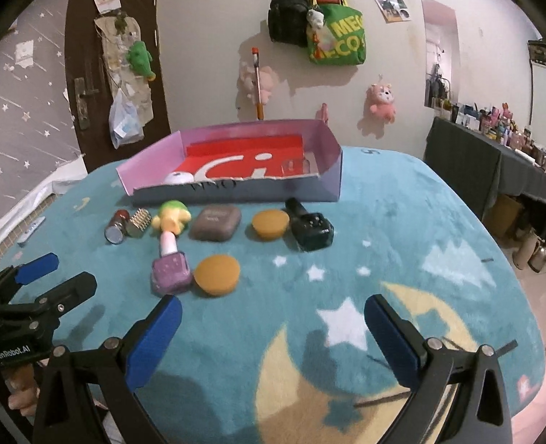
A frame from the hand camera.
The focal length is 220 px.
Q1. Would you say the surface at (266, 275) or the surface at (220, 45) is farther from the camera?
A1. surface at (220, 45)

Q2. From the camera's point of view, which is nearer: the surface at (335, 238) or the surface at (361, 146)?
A2. surface at (335, 238)

Q3. Please give distance of the surface at (361, 146) from the surface at (338, 208). Give it in centimeters. A rough figure will do. Digits only.
A3. 127

Q4. distance from camera to the surface at (257, 99) in centimeters? A rough figure will do. Digits only.
A4. 113

Q5. Is it the surface at (188, 92) or the surface at (338, 208) that's farther from the camera?
A5. surface at (188, 92)

Q6. How much distance lies between the surface at (266, 275) and the surface at (335, 238), point to point in centimeters? A rough figure will do. Digits only.
A6. 8

